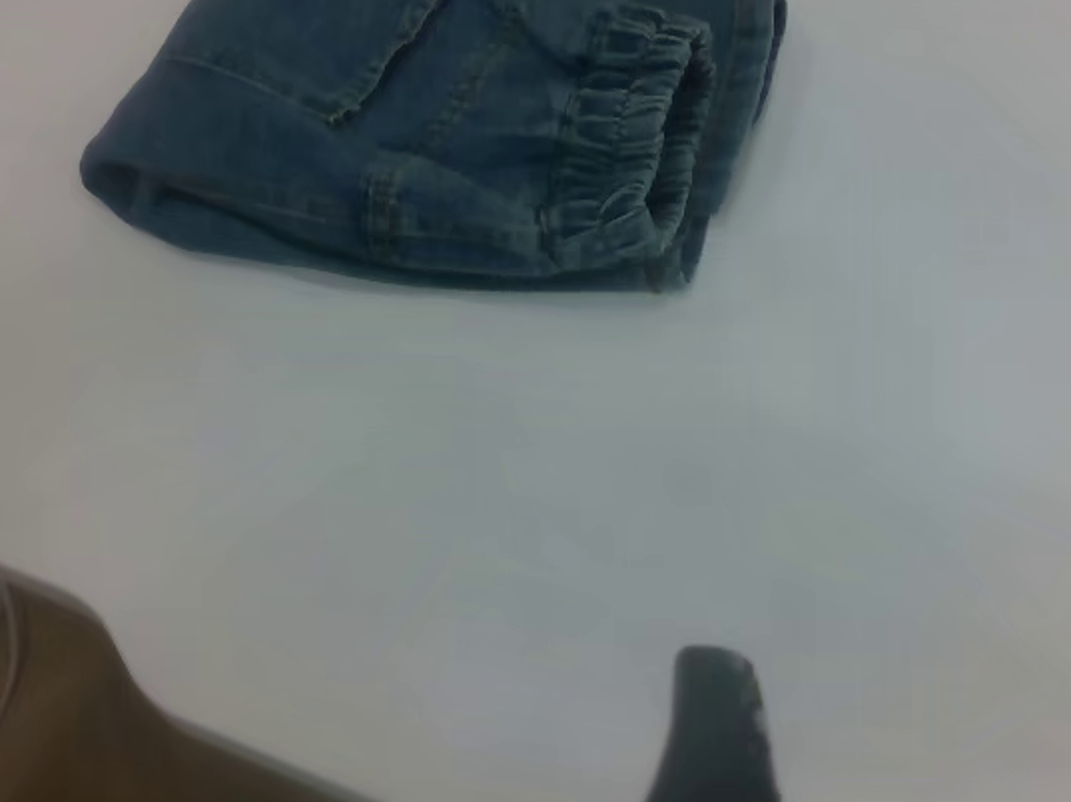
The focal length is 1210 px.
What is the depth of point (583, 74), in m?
0.48
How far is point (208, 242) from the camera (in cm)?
49.4
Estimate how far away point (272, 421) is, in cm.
47.1
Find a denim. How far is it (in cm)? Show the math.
Location: (463, 100)
Edges: (155, 59), (742, 142)
Size in the image = √((742 − 155)² + (142 − 59)²) = 593 px
Real size ≈ 24.9 cm
Depth = focal length × real size ÷ size in the image = 1210 × 24.9 ÷ 593 = 50.8 cm
